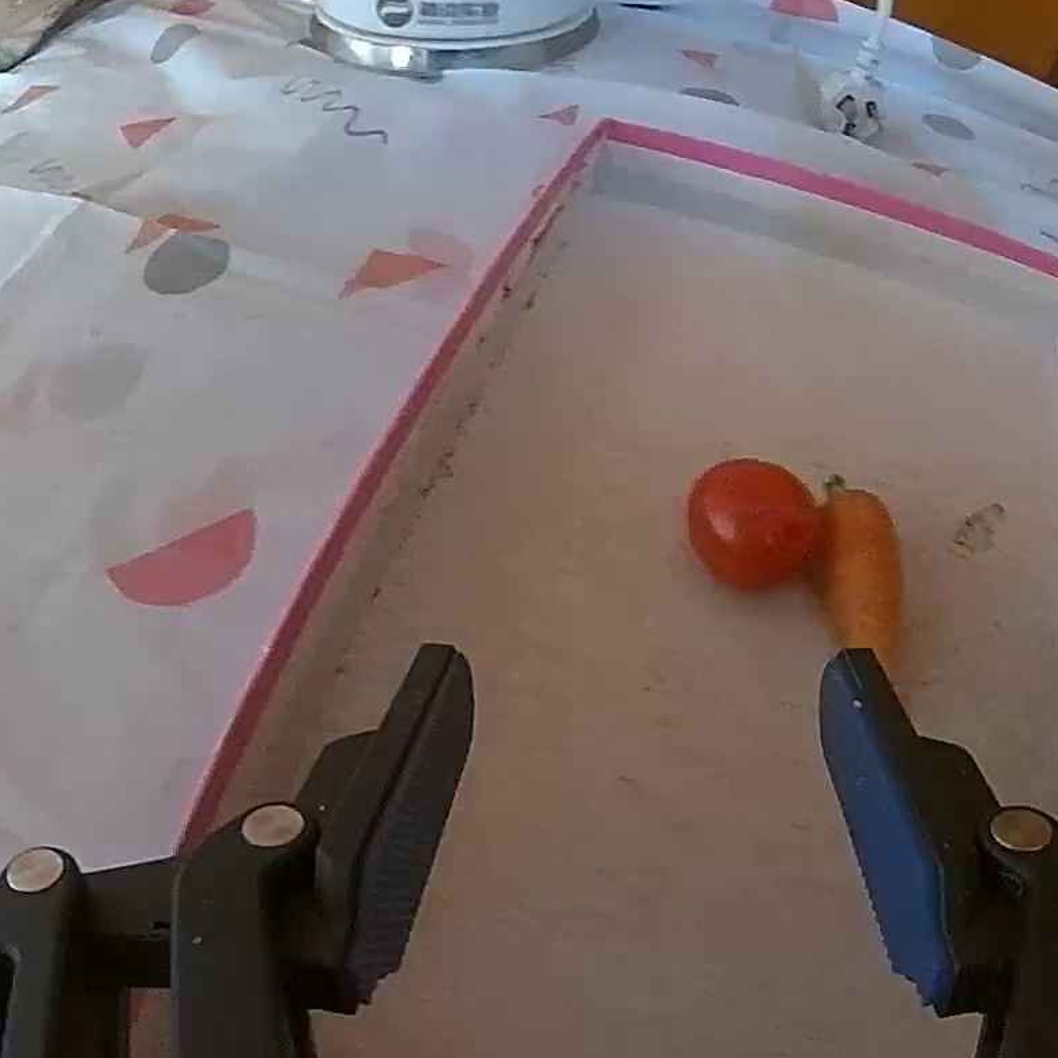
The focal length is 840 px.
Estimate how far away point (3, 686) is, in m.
0.137
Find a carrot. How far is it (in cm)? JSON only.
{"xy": [857, 565], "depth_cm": 17.8}
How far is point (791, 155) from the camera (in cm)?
30.9
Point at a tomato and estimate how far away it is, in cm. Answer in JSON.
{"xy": [752, 516], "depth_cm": 17.6}
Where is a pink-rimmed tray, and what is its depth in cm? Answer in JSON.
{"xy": [646, 1032], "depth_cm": 12.1}
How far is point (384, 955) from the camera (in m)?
0.068
